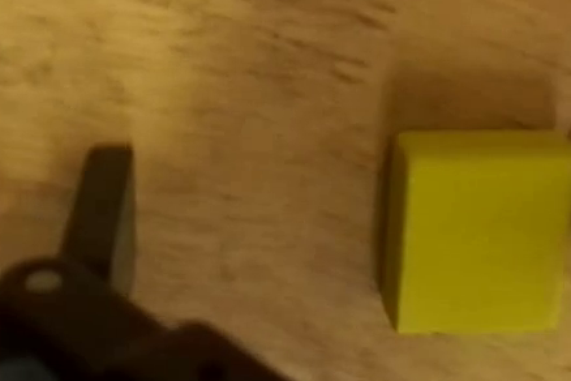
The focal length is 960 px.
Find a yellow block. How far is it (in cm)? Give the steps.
Location: (485, 184)
Edge pixels: (481, 132), (481, 332)
Size in the image = 332 - 132 = 200 px
Real size ≈ 3.3 cm
Depth = focal length × real size / size in the image = 960 × 3.3 / 200 = 15.8 cm
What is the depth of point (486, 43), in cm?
15.1
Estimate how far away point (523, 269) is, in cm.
15.4
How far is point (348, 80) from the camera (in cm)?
15.1
